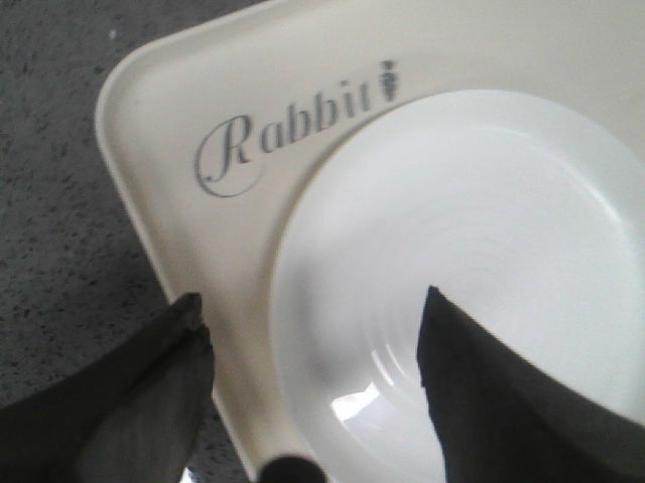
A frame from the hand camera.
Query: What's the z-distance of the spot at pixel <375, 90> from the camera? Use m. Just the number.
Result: 0.206
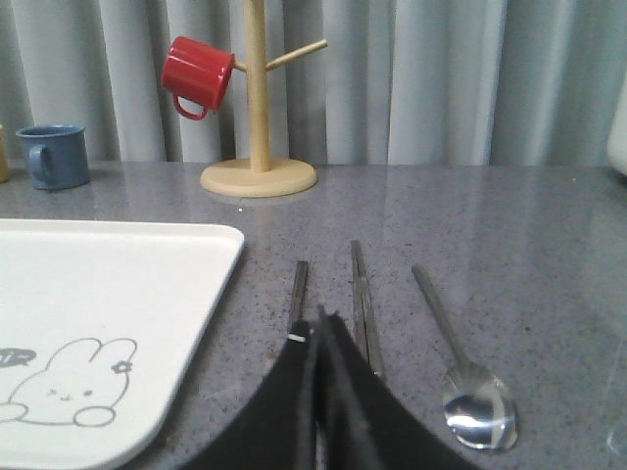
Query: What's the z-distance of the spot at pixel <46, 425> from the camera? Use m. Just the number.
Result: 0.241
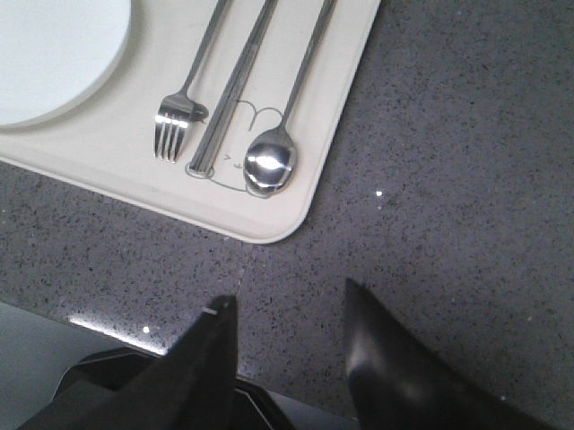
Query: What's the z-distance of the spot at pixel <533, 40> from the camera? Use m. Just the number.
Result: 0.346
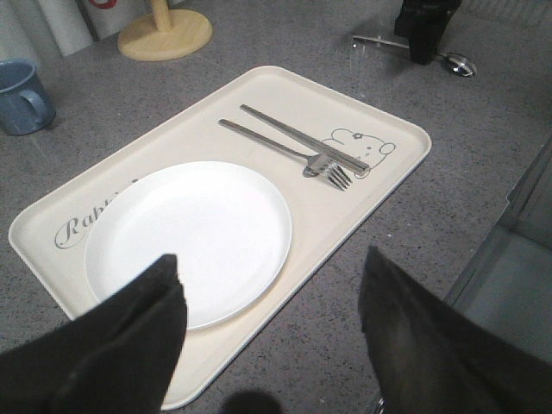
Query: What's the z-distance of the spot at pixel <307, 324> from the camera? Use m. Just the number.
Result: 0.331
